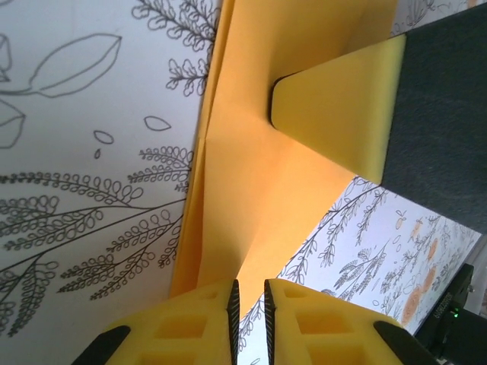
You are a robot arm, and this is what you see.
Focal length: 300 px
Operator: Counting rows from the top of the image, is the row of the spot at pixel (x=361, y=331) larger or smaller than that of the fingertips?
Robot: The row number is larger for the spot at pixel (x=361, y=331).
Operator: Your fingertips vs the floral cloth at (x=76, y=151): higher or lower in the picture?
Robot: The fingertips are lower in the picture.
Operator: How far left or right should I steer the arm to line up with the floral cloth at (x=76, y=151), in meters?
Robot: That's 0.039 meters left.
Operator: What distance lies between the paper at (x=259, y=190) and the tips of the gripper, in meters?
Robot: Distance is 0.033 meters.
